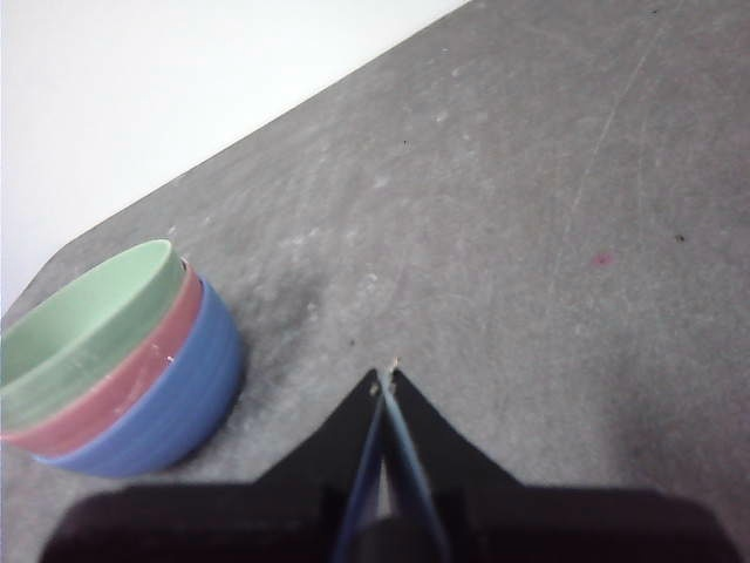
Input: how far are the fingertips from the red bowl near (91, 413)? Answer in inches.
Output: Distance is 8.8 inches.
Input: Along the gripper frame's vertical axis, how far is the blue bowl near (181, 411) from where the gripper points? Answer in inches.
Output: You'd move 4.5 inches down.
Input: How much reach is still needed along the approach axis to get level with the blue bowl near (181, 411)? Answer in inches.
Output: 5.9 inches in the pointing direction.
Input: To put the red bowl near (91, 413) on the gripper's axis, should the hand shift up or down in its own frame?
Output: Go down.
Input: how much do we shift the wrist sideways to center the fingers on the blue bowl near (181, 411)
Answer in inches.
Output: About 4.7 inches left.
